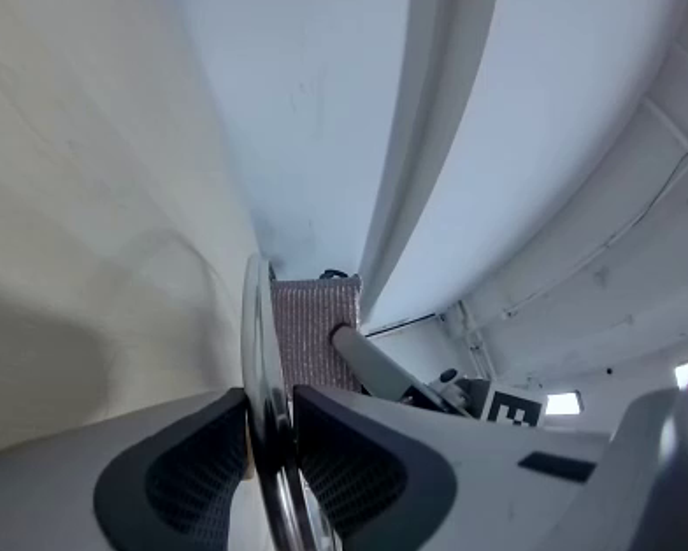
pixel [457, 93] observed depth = 75.3 cm
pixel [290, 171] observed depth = 94.4 cm
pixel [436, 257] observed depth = 189.1 cm
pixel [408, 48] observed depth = 66.2 cm
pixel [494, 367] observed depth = 378.0 cm
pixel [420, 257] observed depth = 177.8 cm
